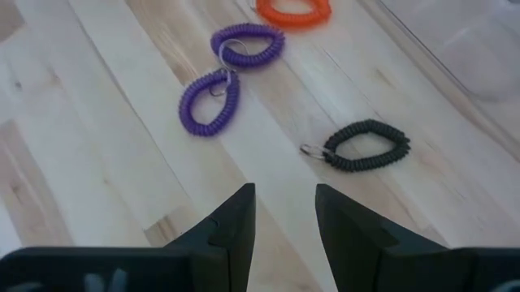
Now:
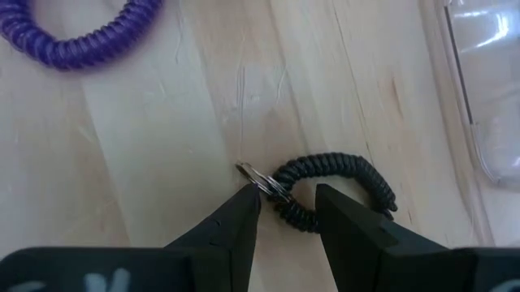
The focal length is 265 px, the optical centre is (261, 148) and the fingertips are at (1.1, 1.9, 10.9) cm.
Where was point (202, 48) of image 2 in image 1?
[265, 102]
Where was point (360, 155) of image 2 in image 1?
[369, 118]
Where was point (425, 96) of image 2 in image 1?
[403, 67]
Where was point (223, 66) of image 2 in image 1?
[278, 106]
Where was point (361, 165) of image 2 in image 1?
[372, 123]
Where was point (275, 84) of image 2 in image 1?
[308, 102]
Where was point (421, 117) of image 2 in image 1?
[406, 80]
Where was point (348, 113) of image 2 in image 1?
[355, 99]
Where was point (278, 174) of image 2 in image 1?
[326, 146]
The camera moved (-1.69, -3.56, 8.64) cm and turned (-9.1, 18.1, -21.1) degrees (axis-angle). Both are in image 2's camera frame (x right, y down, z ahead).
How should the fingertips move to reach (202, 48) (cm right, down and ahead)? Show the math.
Same point in image 1: (265, 102)
Lens distortion: small
Without the rotation = (265, 102) rotated by (9.1, -18.1, 21.1) degrees = (205, 44)
Parallax in y = 44 - 48 = -4 px, too small to triangulate
Depth by eye ~ 10.3 cm
Right of the camera = (x - centre x) * depth / focal length = (202 - 261) * 10.3 / 265 = -2.3 cm
Down from the camera = (y - centre y) * depth / focal length = (48 - 148) * 10.3 / 265 = -3.9 cm
Offset = (right, down, depth) - fingertips = (-2.3, -3.9, 10.3) - (1.1, 1.9, 10.9) = (-3.4, -5.8, -0.6) cm
Between the fingers? no
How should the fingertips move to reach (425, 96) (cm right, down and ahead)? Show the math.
Same point in image 1: (403, 67)
Lens distortion: small
Without the rotation = (403, 67) rotated by (9.1, -18.1, 21.1) degrees = (338, 71)
Parallax in x = 338 - 425 = -87 px
Pixels from centre = 338 - 261 = 77 px
Depth = (focal length * move right - pixels from centre * move ahead) / parallax = (265 * (-1.69) - 77 * 8.64) / (-87) = (-447.85 - 665.28) / (-87) = -1113.13 / (-87) = 12.8 cm
Right of the camera = (x - centre x) * depth / focal length = (425 - 261) * 12.8 / 265 = 7.9 cm
Down from the camera = (y - centre y) * depth / focal length = (96 - 148) * 12.8 / 265 = -2.5 cm
Offset = (right, down, depth) - fingertips = (7.9, -2.5, 12.8) - (1.1, 1.9, 10.9) = (6.8, -4.4, 1.9) cm
Between the fingers? no
